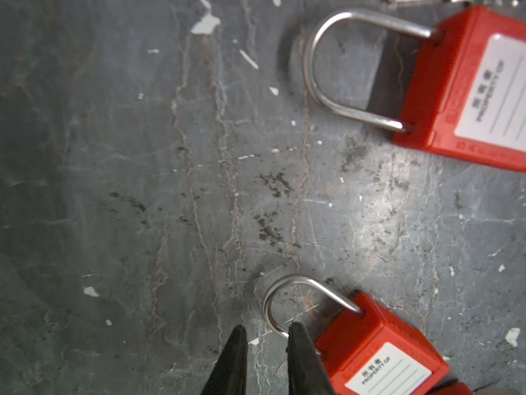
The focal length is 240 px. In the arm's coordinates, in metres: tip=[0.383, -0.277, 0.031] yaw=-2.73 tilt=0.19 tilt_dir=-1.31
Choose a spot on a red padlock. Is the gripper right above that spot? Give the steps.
Red padlock: at (382, 370)
Where the gripper would land: (264, 305)
Offset right in the picture ≈ 0.052 m
Offset up in the picture ≈ -0.021 m
Picture right, in the arm's axes = (cos(yaw), sin(yaw)) = (cos(-2.73), sin(-2.73)) = (-0.916, -0.400)
Picture up, in the arm's axes = (-sin(yaw), cos(yaw)) = (0.400, -0.916)
Move = offset right × picture right + offset up × picture up = 0.052 × (-0.916, -0.400) + (-0.021) × (0.400, -0.916) = (-0.056, -0.002) m
New position = tip + move = (0.383, -0.277) + (-0.056, -0.002) = (0.327, -0.279) m
Distance to move = √((-0.056)² + (-0.002)²) = 0.056 m
Lined up (within 0.02 m)? 0.056 ≥ 0.02, so no
